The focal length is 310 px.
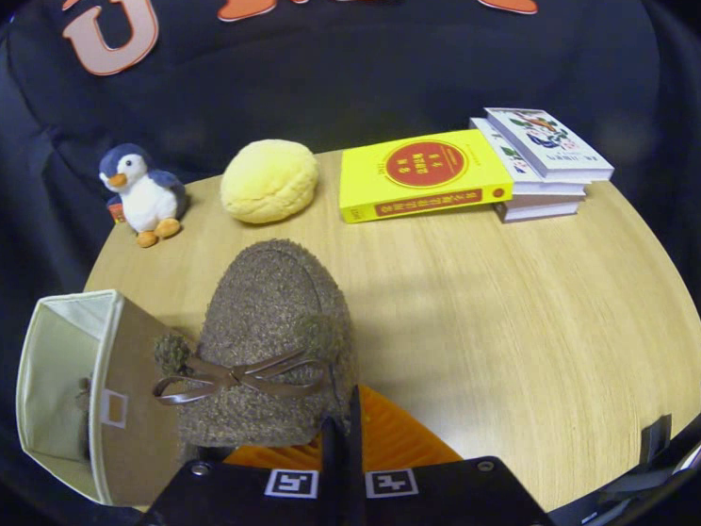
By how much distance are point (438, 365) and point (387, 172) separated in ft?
1.131

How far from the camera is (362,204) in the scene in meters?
0.453

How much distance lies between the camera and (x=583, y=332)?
311mm

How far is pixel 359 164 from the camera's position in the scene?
519 millimetres

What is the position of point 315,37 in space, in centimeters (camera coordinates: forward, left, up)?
(45.0, 6.7, 51.1)

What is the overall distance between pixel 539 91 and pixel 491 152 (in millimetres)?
310

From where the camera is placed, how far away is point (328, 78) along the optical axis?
0.536 meters

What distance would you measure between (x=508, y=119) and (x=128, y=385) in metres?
0.765

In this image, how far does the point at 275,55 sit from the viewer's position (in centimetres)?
48.3

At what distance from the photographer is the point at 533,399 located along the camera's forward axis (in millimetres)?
273

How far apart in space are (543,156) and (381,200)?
0.288 metres

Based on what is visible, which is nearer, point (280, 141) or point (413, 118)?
point (280, 141)

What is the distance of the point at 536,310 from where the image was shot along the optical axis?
0.347m

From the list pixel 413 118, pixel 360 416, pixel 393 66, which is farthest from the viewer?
pixel 413 118

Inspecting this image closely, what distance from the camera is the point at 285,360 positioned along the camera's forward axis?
11.8 cm

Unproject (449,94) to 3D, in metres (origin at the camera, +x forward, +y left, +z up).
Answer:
(0.543, -0.213, 0.410)

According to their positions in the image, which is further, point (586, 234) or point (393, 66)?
point (393, 66)

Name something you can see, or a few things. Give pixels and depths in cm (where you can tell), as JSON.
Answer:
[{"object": "thin brown leather bow", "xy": [236, 377]}, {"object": "plush penguin", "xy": [142, 194], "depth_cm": 48.6}, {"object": "yellow book", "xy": [426, 174], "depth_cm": 45.8}, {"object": "wooden table", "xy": [532, 328], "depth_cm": 33.3}, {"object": "storage box", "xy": [75, 389]}, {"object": "round yellow cushion", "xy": [269, 182], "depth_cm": 44.5}]
